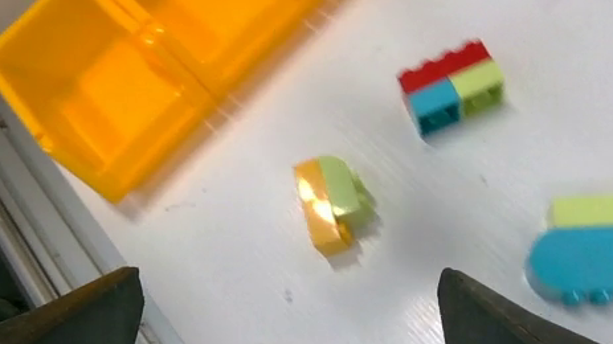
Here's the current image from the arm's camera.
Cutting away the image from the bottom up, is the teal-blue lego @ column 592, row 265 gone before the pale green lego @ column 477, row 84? yes
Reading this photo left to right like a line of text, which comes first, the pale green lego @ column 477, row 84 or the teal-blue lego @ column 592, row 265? the pale green lego
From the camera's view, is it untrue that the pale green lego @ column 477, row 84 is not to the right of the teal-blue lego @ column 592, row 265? no
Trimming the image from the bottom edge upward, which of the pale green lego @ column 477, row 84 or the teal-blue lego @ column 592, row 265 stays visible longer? the pale green lego
